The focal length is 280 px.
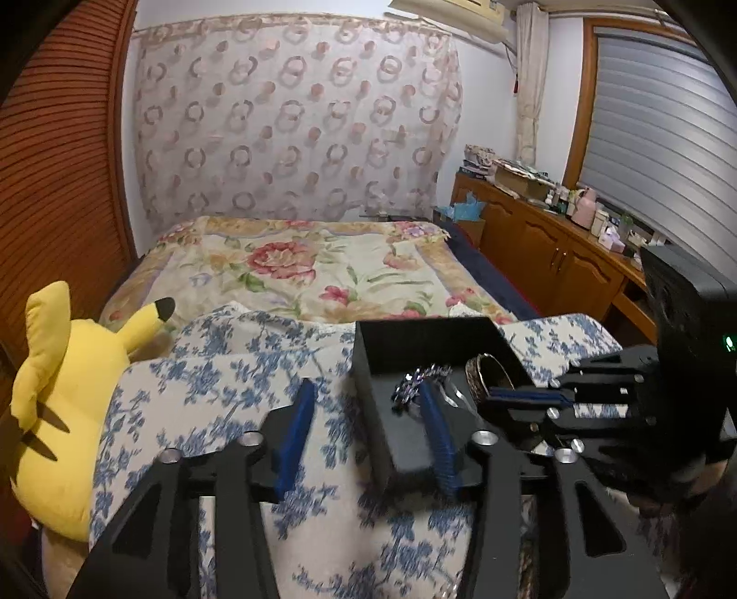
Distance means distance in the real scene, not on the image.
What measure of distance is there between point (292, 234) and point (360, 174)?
3.201 feet

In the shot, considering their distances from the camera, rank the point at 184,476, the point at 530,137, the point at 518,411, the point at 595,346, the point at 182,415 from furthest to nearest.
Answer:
the point at 530,137 > the point at 595,346 > the point at 182,415 > the point at 518,411 > the point at 184,476

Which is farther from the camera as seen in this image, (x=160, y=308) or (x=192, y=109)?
(x=192, y=109)

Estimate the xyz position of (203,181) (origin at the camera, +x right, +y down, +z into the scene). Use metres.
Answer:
(-1.104, -0.885, 1.514)

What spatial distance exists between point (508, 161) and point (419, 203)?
30.25 inches

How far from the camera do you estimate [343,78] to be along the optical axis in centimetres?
136.5

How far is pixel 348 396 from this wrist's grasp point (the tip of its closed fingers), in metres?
0.112

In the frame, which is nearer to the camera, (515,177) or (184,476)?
(184,476)

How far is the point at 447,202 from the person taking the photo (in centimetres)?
213.4

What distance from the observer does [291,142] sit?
1557mm

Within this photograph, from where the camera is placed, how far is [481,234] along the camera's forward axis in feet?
5.926

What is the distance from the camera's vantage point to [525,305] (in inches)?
36.22

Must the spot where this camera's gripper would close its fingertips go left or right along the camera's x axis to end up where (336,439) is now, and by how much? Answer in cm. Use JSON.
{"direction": "left", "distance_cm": 2.4}

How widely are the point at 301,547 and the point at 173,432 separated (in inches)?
5.30

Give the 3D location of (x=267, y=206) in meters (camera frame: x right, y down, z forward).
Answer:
(-0.699, -0.741, 1.781)

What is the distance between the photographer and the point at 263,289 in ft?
2.649

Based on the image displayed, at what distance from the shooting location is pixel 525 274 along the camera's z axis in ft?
4.886

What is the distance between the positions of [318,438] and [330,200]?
1.929 metres

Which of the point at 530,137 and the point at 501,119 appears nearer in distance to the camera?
the point at 530,137

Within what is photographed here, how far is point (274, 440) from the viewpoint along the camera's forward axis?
0.257 feet

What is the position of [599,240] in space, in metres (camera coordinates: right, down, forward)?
(1.202, -0.382, 1.077)

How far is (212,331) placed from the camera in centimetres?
53.7

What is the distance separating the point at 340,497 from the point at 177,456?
0.138 meters

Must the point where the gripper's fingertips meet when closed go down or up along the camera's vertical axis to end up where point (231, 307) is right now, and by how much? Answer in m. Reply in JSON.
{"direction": "up", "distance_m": 0.050}

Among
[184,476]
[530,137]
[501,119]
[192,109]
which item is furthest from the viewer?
[501,119]

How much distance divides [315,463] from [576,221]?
1.787 m

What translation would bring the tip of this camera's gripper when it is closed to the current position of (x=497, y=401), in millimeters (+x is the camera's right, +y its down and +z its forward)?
(78, 18, 22)
